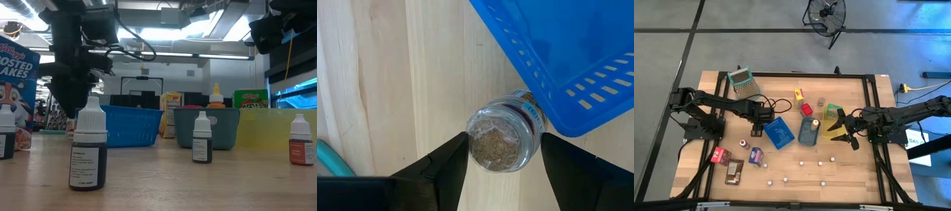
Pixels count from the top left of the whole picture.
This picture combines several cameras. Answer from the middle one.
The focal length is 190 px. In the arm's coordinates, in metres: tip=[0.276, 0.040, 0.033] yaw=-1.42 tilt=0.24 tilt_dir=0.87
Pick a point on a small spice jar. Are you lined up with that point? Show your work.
Small spice jar: at (502, 138)
Spot straight below the gripper: (505, 140)
Gap right in the picture: about 0.000 m
Gap up in the picture: about 0.006 m
Picture right, in the arm's axes = (cos(yaw), sin(yaw)) = (cos(-1.42), sin(-1.42)) = (0.150, -0.989)
Picture up, in the arm's axes = (-sin(yaw), cos(yaw)) = (0.989, 0.150)
Move = gap right * picture right + gap up * picture up = 0.000 * (0.150, -0.989) + 0.006 * (0.989, 0.150) = (0.006, 0.001) m
Target = tip + move = (0.276, 0.040) + (0.006, 0.001) = (0.282, 0.041) m
Length of the move = sqrt(0.006^2 + 0.001^2) = 0.006 m
Lined up (within 0.02 m)? 0.006 < 0.02, so yes
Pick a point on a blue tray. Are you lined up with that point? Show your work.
Blue tray: at (602, 53)
Spot straight below the gripper: (505, 140)
Gap right in the picture: about 0.065 m
Gap up in the picture: about 0.052 m
Picture right, in the arm's axes = (cos(yaw), sin(yaw)) = (cos(-1.42), sin(-1.42)) = (0.150, -0.989)
Picture up, in the arm's axes = (-sin(yaw), cos(yaw)) = (0.989, 0.150)
Move = gap right * picture right + gap up * picture up = 0.065 * (0.150, -0.989) + 0.052 * (0.989, 0.150) = (0.061, -0.056) m
Target = tip + move = (0.276, 0.040) + (0.061, -0.056) = (0.337, -0.016) m
Length of the move = sqrt(0.061^2 + (-0.056)^2) = 0.083 m
Lined up (within 0.02 m)? 0.083 >= 0.02, so no
